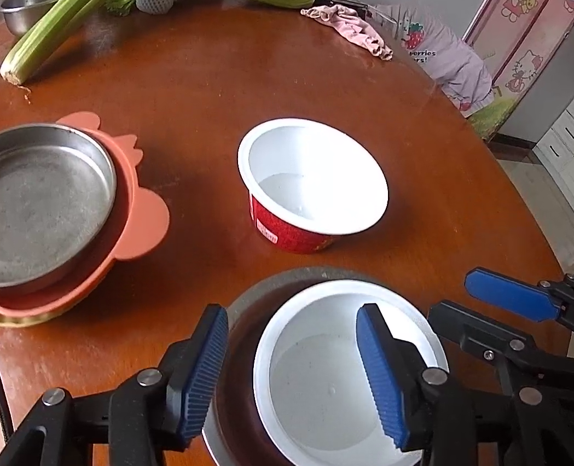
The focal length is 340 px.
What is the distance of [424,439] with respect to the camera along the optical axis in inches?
2.48

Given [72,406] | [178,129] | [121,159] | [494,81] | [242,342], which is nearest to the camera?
[72,406]

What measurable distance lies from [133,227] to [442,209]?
0.30 m

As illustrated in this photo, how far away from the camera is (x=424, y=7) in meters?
1.16

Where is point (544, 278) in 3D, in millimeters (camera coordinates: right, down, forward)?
(317, 58, 323)

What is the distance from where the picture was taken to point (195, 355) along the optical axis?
8.9 cm

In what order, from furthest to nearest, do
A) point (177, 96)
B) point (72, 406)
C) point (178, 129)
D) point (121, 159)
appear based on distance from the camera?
point (177, 96)
point (178, 129)
point (121, 159)
point (72, 406)

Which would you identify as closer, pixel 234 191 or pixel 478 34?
pixel 234 191

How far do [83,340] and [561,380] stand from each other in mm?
244

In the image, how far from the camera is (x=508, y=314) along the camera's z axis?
10.75 inches

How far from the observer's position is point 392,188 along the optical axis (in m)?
0.33

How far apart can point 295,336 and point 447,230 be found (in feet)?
0.70

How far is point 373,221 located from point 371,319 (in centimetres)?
11.5

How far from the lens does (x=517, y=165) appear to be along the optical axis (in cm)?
222.8

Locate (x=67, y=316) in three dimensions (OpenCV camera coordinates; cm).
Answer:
(-13.9, 5.4, 17.5)

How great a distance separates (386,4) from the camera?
3.680ft

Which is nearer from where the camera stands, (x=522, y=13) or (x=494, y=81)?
(x=522, y=13)

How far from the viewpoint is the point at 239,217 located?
25.5 centimetres

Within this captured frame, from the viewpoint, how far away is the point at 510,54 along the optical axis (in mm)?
1455

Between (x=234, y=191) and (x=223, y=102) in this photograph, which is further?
(x=223, y=102)

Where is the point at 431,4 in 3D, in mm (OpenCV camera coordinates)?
(643, -1022, 1146)

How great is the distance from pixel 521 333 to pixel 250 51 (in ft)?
1.48

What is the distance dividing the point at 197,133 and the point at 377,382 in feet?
0.89
